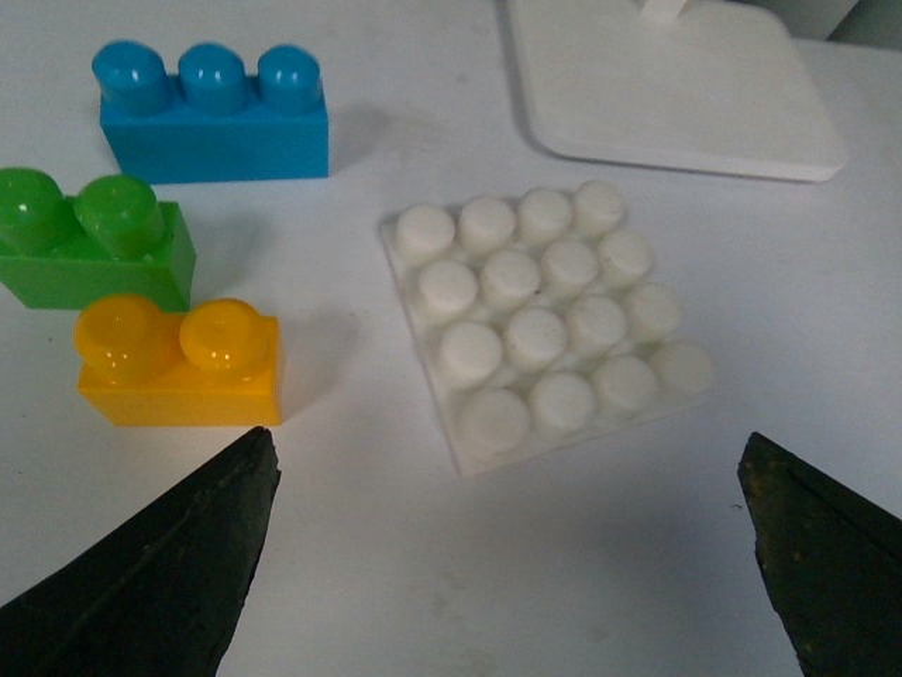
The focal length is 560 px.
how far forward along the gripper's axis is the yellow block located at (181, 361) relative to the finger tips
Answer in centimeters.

The yellow block located at (181, 361) is 8.2 cm ahead.

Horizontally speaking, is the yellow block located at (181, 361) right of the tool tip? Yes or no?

No.

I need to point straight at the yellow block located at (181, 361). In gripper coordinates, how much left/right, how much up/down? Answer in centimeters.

The alignment correction needed for the yellow block located at (181, 361) in the gripper frame is 9.8 cm left and 2.9 cm down.

